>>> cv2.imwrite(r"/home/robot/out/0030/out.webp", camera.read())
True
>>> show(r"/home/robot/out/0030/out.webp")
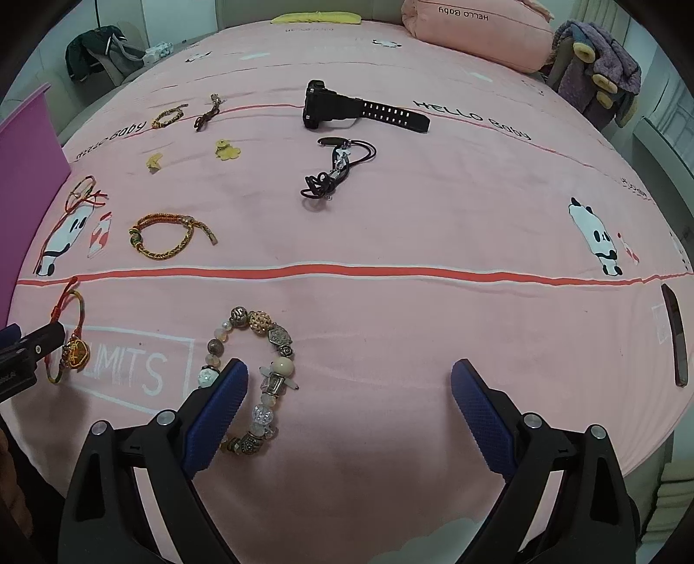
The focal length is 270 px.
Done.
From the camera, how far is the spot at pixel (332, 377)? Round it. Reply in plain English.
I'd say 12 cm.
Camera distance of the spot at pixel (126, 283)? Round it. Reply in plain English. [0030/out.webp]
I'd estimate 14 cm.
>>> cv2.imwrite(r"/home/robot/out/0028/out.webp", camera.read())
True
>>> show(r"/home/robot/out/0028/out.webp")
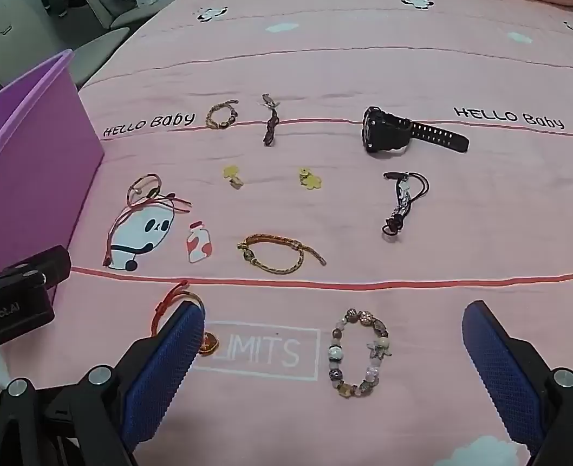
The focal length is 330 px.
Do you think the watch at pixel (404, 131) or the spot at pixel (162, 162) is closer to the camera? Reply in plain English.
The watch at pixel (404, 131) sits closer.
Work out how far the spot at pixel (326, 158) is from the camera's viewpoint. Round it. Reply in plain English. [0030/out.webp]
It's roughly 20 cm from the lens.
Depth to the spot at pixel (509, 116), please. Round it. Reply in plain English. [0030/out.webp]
Depth: 32 cm.
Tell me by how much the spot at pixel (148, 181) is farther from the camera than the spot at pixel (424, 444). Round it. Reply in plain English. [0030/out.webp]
My estimate is 7 cm.
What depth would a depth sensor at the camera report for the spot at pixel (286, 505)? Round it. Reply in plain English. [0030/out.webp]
10 cm or so.
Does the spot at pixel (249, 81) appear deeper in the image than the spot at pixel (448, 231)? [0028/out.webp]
yep
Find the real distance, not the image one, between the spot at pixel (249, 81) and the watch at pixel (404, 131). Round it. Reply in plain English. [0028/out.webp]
They're about 30 cm apart.
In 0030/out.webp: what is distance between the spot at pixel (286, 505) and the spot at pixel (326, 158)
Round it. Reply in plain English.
roughly 24 cm
